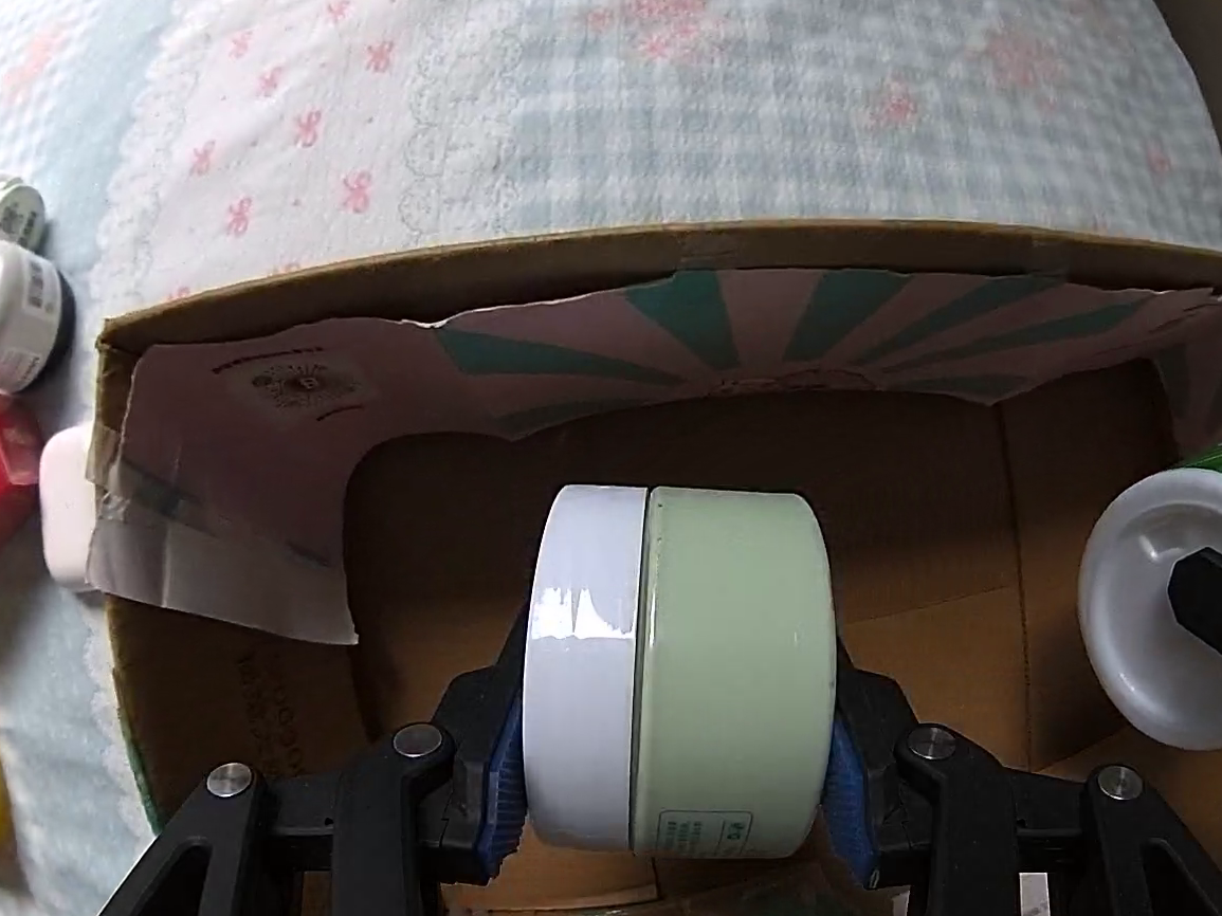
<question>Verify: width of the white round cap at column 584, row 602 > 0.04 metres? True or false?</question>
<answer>false</answer>
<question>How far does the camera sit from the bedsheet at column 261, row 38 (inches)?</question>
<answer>7.9 inches</answer>
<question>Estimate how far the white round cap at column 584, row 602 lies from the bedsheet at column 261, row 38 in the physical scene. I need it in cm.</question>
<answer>29.1 centimetres</answer>
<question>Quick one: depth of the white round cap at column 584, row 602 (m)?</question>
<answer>0.090 metres</answer>
